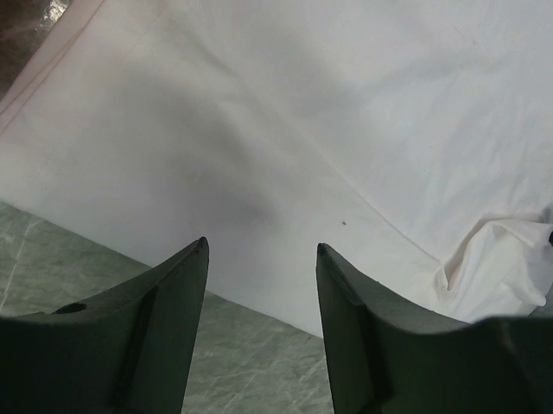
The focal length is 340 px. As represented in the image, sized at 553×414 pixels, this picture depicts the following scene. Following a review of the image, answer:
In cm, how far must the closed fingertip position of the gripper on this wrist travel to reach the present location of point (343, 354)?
6.6

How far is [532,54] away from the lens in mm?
309

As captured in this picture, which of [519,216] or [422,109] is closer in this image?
[422,109]

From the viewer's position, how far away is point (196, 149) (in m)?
0.192

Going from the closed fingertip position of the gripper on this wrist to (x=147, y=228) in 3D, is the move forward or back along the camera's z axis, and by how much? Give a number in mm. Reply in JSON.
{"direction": "forward", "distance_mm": 45}

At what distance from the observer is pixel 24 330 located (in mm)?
43

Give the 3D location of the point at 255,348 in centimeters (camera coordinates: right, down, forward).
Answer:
(-1.6, 11.1, 26.9)

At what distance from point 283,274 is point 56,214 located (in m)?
0.153

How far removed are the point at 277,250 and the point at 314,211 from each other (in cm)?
3.9

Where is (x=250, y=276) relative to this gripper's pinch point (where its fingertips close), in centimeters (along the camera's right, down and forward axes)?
(-1.2, 3.0, 9.2)

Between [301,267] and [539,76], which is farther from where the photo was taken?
[539,76]

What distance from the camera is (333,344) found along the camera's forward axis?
11.0 cm

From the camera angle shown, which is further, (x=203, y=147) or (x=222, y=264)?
(x=222, y=264)

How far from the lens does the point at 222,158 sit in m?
0.201

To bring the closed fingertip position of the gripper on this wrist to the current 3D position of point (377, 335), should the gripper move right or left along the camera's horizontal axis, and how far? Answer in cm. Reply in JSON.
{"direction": "right", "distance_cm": 2.5}

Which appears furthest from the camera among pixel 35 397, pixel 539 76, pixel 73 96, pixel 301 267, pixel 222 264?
pixel 539 76

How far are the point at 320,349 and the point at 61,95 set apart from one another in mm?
276

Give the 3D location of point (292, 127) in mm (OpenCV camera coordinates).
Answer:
(11, -53, 217)

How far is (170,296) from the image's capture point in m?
0.098

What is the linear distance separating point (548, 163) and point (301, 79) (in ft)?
1.164

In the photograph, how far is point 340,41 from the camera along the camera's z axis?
8.34 inches

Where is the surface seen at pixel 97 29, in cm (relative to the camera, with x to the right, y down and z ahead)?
(-8.1, -8.2, 15.2)

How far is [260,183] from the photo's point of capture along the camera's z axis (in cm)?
21.9

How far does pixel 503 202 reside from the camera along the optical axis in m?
0.370

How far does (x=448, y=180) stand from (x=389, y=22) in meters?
0.156

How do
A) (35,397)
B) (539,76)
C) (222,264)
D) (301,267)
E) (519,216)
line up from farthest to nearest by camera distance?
(519,216) → (539,76) → (301,267) → (222,264) → (35,397)

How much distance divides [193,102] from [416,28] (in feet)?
0.551
